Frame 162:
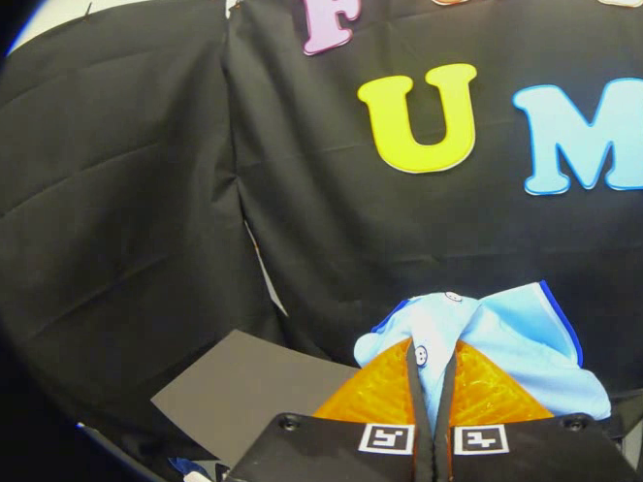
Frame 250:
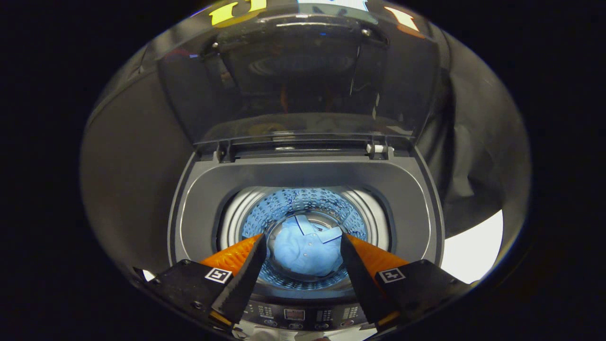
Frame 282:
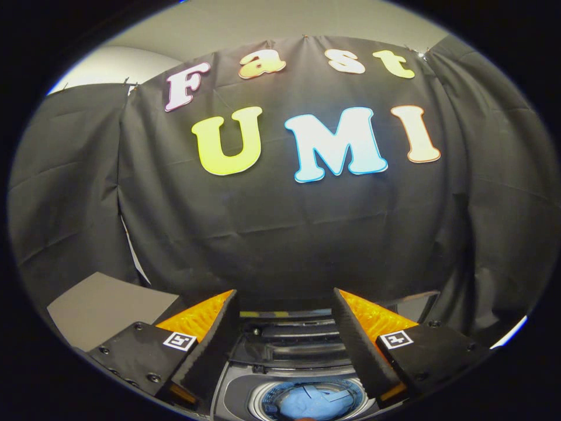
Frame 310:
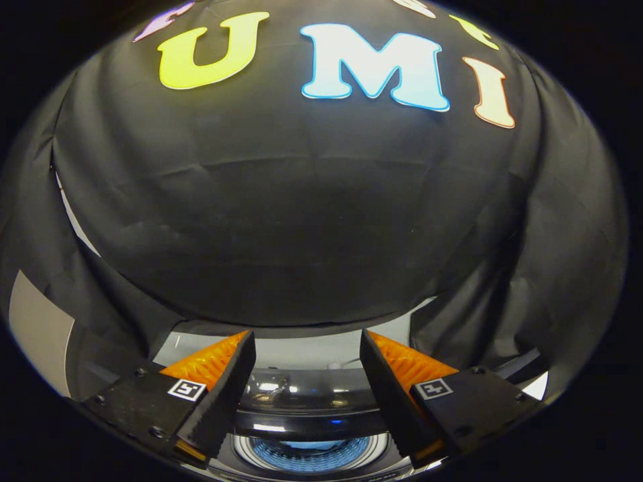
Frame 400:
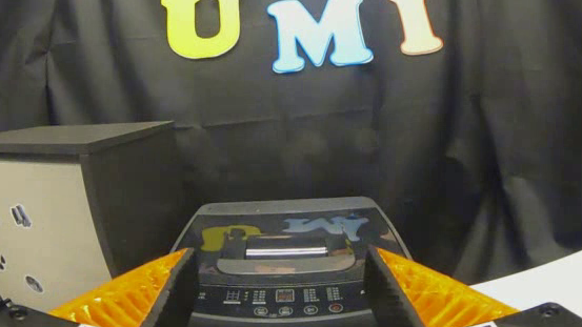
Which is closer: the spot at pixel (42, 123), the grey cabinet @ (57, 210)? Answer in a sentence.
Looking at the spot at pixel (42, 123) and the grey cabinet @ (57, 210), what sits nearer the lens is the grey cabinet @ (57, 210).
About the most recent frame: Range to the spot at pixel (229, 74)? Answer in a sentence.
In camera coordinates, the spot at pixel (229, 74) has a depth of 1.138 m.
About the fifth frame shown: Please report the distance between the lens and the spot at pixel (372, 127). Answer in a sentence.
As far as I can tell, the spot at pixel (372, 127) is 1.135 m from the camera.
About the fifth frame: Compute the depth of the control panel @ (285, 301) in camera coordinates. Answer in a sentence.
Seen from the camera, the control panel @ (285, 301) lies at a depth of 0.389 m.
